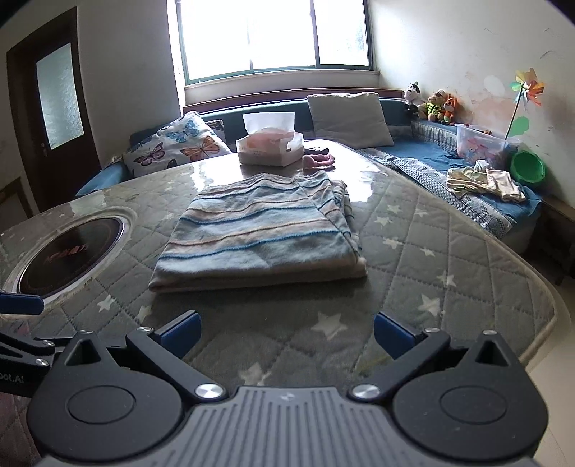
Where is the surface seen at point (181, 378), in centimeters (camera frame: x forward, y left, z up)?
(6.1, 2.8, -3.4)

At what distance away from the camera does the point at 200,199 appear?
35.3 cm

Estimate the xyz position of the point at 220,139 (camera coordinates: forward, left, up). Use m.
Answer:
(1.763, 0.471, 0.774)

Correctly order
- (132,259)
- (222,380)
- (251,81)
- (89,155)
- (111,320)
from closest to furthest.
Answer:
1. (222,380)
2. (111,320)
3. (132,259)
4. (89,155)
5. (251,81)

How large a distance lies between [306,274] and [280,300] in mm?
31

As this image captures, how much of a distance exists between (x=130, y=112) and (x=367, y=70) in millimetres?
2455

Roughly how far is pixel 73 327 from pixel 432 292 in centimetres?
35.2

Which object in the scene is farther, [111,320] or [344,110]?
[344,110]

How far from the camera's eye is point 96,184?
1195 millimetres

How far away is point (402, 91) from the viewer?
215.2 cm

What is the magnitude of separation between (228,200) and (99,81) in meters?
2.140

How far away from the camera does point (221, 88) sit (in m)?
2.217

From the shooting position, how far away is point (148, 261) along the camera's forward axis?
11.38 inches

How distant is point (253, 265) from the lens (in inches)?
8.99

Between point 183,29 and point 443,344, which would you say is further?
point 183,29

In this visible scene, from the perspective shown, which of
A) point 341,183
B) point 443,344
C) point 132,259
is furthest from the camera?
point 341,183

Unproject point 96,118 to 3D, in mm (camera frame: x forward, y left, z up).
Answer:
(1554, 1521, 1042)

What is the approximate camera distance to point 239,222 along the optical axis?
302mm

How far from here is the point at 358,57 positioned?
2.400m

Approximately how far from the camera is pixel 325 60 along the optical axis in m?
2.377

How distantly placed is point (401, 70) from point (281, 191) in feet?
8.706

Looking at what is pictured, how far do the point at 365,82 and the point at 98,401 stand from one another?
3.184 metres

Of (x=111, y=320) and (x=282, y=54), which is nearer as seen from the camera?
(x=111, y=320)
